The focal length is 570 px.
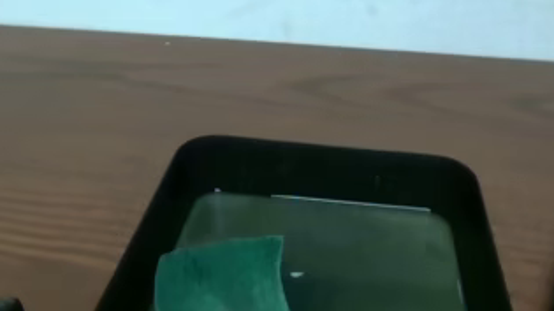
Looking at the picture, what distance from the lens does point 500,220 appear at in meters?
0.375

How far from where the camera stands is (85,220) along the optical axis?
0.367 meters

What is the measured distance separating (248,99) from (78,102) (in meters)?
0.146

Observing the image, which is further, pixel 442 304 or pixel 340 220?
pixel 340 220

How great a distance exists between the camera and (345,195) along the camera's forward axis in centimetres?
38.2

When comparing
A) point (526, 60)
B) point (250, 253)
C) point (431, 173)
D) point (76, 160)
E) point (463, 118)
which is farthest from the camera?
point (526, 60)

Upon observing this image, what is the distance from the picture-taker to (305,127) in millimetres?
467

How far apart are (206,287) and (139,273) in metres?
0.045

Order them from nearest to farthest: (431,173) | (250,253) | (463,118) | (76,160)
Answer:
(250,253) < (431,173) < (76,160) < (463,118)

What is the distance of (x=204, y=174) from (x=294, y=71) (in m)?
0.201

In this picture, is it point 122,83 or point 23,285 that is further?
point 122,83

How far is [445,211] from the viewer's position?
1.223 feet

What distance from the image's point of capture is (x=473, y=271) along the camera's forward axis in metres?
0.324

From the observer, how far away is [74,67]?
0.548 metres

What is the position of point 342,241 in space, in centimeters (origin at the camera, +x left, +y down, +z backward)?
(-4.0, 5.3, -35.4)

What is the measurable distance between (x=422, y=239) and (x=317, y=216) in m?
0.068

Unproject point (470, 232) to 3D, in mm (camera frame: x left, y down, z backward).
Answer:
(-116, 46, -341)

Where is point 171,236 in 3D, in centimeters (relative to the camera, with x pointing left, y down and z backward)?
(6.3, 4.8, -34.9)

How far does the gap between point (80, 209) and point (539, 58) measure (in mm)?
466

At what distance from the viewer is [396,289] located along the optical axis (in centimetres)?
32.2

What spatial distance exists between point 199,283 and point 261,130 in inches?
7.81

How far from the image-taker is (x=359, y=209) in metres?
0.378

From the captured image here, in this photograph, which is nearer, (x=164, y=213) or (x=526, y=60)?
(x=164, y=213)
